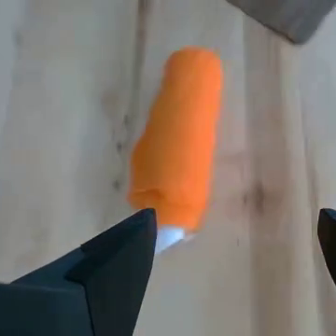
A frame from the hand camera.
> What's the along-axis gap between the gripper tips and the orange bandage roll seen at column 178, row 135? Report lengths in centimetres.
8 centimetres.
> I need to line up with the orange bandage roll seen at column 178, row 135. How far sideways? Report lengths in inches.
Left: 1 inch.
